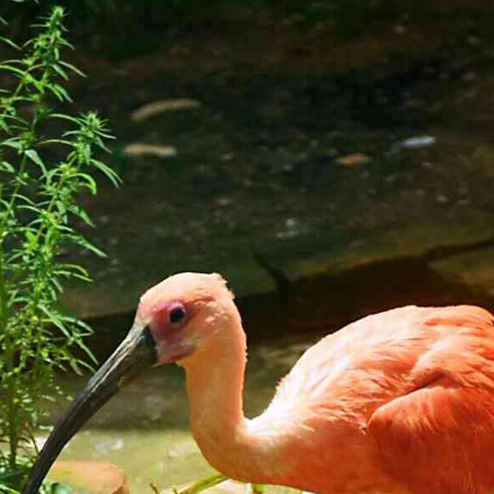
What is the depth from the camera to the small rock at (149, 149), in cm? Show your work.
Opposite edges: (122, 149), (177, 151)
Physical size parallel to the image plane ≈ 26.0 cm
Size in pixels = √((177 - 122)² + (151 - 149)²) = 55 px
Focal length ≈ 1500 px
Distance from the camera = focal length · physical size / size in pixels = 1500 · 26.0 / 55 = 709.1 cm
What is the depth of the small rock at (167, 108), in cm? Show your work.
Opposite edges: (130, 117), (198, 100)
Physical size parallel to the image plane ≈ 35.7 cm
Size in pixels = √((198 - 130)² + (117 - 100)²) = 70 px
Distance from the camera = focal length · physical size / size in pixels = 1500 · 35.7 / 70 = 765.0 cm
